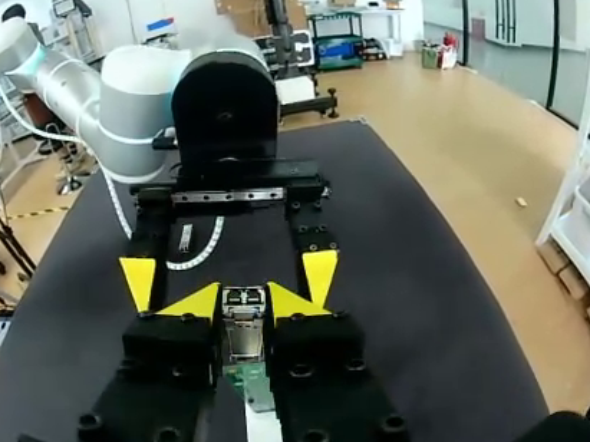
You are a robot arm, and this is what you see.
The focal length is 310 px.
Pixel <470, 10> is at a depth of 2728 mm.
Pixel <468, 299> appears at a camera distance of 311 mm.
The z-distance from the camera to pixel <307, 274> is 168 mm.
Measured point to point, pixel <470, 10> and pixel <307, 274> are 4352 mm apart.
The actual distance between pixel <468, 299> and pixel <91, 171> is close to 2813 mm.
